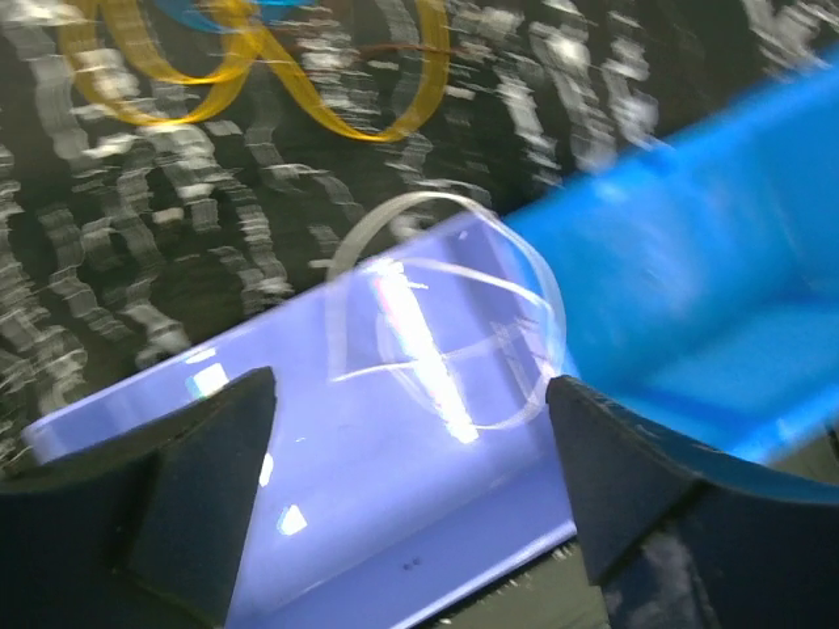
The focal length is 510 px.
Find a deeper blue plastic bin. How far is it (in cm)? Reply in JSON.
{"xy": [691, 254], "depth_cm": 34.5}
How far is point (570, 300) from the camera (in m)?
0.330
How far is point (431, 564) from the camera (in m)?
0.279
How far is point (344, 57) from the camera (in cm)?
30.3
